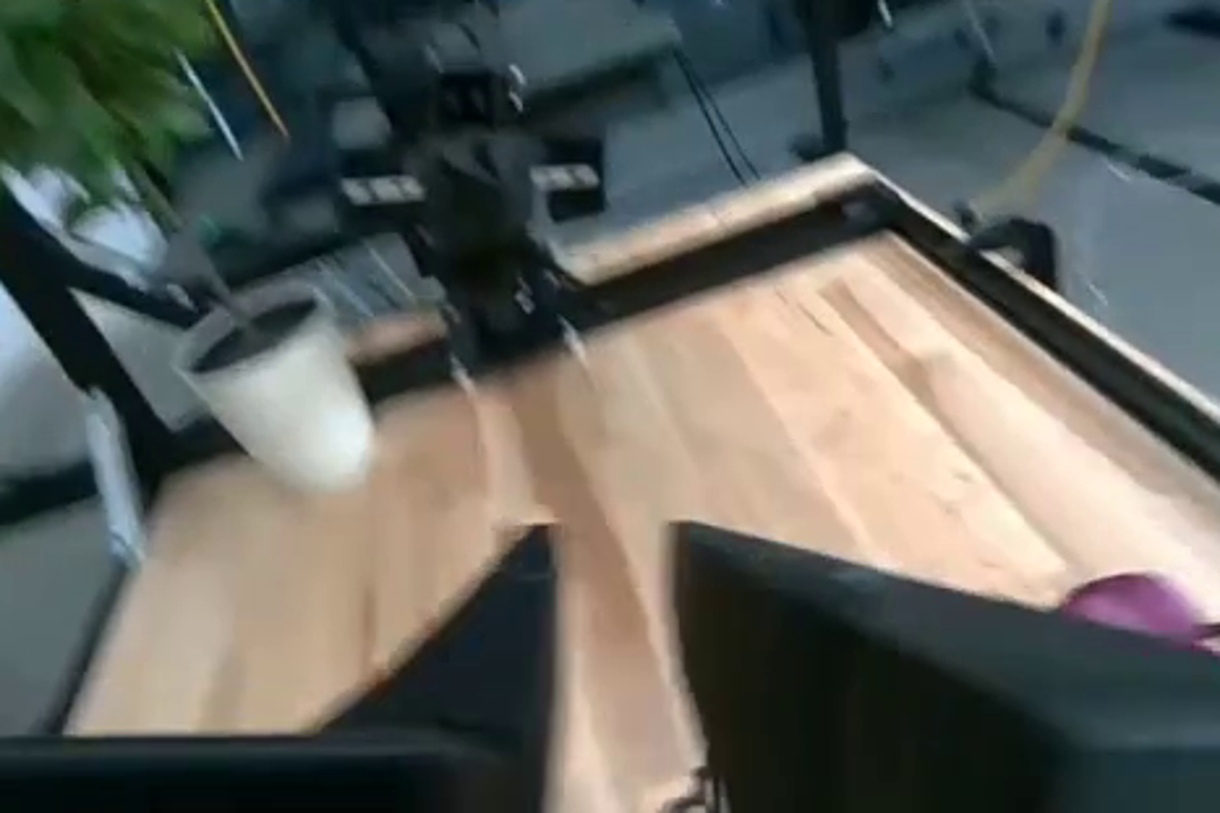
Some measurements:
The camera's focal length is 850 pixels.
Does the width of the white pot exceed 6.9 centimetres? Write 1 for yes and 0 for no. 1
The length of the white pot is what (cm)? approximately 17.5 centimetres
Let me check the distance from the white pot at (x=280, y=393) to the red fruit at (x=1129, y=602). I need it in cm. approximately 54.9 centimetres
